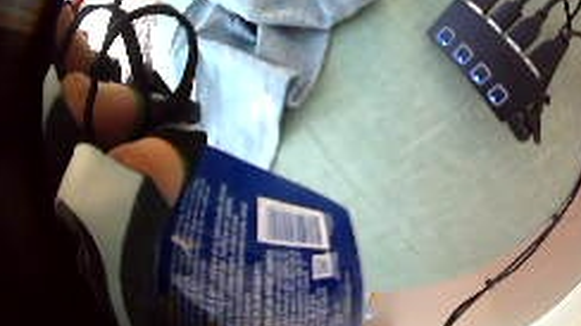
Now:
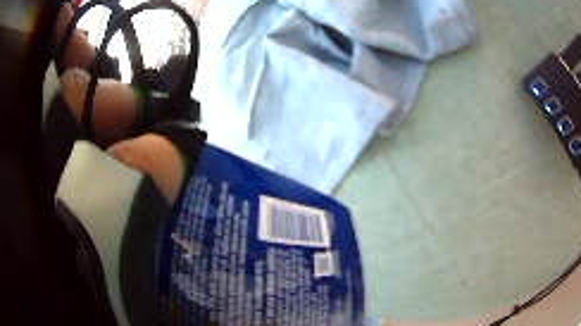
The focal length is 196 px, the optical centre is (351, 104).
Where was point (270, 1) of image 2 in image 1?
[200, 0]
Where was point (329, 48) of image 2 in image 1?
[243, 34]
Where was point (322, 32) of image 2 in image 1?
[237, 20]
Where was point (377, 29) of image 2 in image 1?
[273, 9]
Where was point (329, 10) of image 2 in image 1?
[234, 1]
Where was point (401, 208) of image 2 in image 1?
[330, 174]
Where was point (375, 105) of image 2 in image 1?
[274, 80]
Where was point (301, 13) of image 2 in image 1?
[219, 6]
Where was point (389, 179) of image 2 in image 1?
[313, 147]
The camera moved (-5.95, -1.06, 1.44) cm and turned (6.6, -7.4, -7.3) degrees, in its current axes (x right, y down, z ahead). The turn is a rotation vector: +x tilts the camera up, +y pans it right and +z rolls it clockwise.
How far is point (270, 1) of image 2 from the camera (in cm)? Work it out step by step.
In image 1: (200, 0)
Lens distortion: too large to triangulate
Estimated depth ≈ 24.0 cm
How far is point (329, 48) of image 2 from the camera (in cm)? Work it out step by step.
In image 1: (243, 34)
Lens distortion: too large to triangulate
Estimated depth ≈ 18.2 cm
